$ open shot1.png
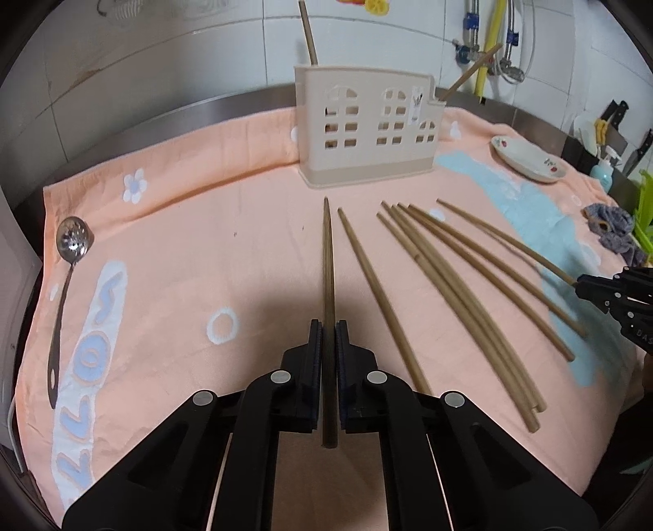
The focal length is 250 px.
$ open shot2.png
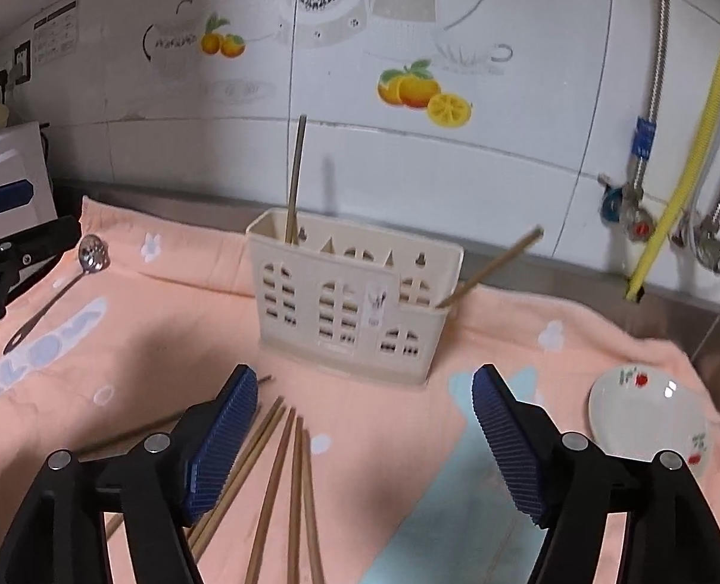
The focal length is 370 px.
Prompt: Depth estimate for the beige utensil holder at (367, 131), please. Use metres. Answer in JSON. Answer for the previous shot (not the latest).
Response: {"estimate_m": 0.251}

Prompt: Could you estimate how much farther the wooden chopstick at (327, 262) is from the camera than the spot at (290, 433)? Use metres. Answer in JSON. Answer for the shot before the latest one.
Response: {"estimate_m": 0.087}

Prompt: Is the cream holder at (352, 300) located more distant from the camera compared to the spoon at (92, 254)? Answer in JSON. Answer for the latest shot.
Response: {"estimate": false}

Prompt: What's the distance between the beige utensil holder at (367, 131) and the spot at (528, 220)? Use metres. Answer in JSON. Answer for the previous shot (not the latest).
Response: {"estimate_m": 0.241}

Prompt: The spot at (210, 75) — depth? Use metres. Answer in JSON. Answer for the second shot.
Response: {"estimate_m": 0.363}

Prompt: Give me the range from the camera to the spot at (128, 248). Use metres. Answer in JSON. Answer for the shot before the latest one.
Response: {"estimate_m": 0.220}

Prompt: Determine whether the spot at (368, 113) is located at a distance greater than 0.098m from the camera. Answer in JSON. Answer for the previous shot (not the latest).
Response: {"estimate": true}

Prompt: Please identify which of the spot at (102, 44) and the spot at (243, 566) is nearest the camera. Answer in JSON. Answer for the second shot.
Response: {"estimate": "spot at (243, 566)"}

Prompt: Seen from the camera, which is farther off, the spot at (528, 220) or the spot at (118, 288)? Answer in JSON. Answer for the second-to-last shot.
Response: {"estimate": "spot at (528, 220)"}

